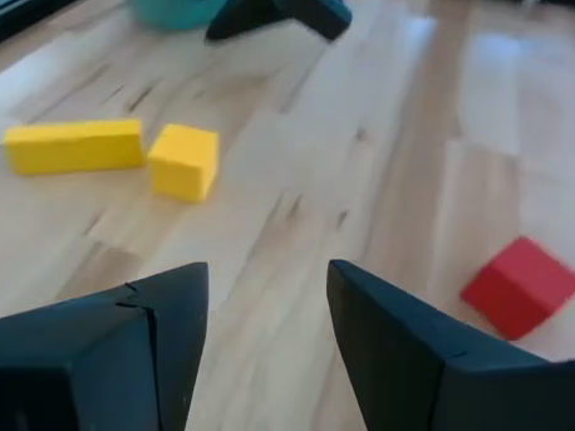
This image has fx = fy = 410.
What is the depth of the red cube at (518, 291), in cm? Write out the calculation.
Actual size ≈ 4.1 cm
Opposite edges: (489, 324), (551, 255)
Size in pixels = √((551 - 489)² + (324 - 255)²) = 93 px
Depth = focal length × actual size / size in pixels = 410 × 4.1 / 93 = 18.1 cm
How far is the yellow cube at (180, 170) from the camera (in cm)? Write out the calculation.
Actual size ≈ 4.0 cm
Opposite edges: (175, 197), (190, 127)
Size in pixels = √((190 - 175)² + (197 - 127)²) = 72 px
Depth = focal length × actual size / size in pixels = 410 × 4.0 / 72 = 22.8 cm
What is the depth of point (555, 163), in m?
0.27
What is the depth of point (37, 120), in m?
0.28
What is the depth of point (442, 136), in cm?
28.0
